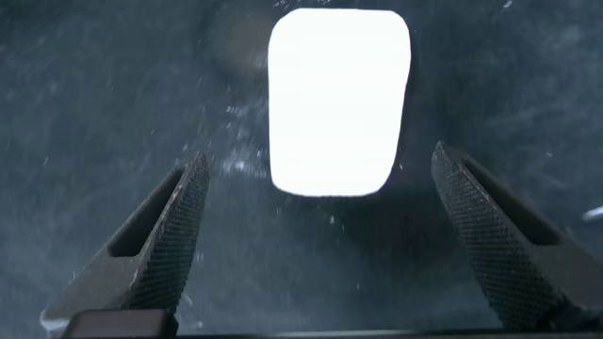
Question: In terms of distance to the camera, which is greater: point 552,23 or point 341,290?
Answer: Probably point 341,290.

Question: In terms of distance to the camera, which is greater: point 566,275 or point 285,85?
Answer: Probably point 285,85.

Question: the depth at point 125,152, in centimeters?
Answer: The depth is 17 cm.

Question: What is the distance between point 125,152 and point 285,85, measured point to point, in centimeters?
Answer: Roughly 10 cm.

Question: what is distance of point 534,207 to the camera
Give it in centimeters.
Answer: 18 cm, roughly.

